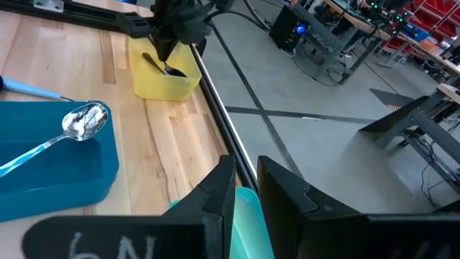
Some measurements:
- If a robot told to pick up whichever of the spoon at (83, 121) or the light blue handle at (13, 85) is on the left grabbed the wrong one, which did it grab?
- the spoon
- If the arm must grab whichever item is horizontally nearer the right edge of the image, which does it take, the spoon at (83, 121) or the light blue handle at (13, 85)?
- the spoon
